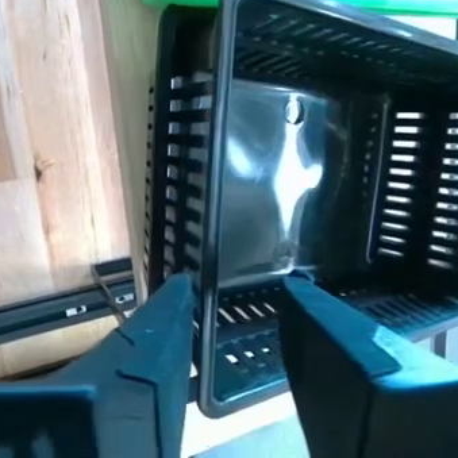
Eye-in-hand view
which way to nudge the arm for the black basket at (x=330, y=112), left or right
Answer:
Should be right.
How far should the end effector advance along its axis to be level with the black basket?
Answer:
About 11.5 cm.
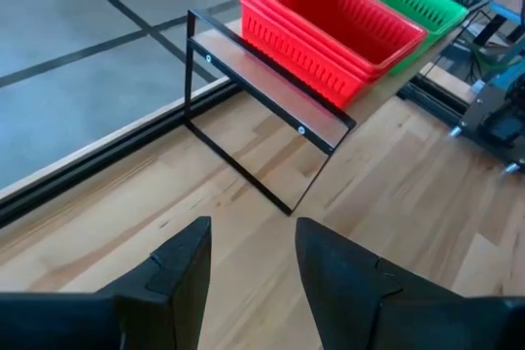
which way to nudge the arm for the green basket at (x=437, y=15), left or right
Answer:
Should be right.
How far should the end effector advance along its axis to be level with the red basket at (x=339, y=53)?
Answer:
About 18.9 cm.
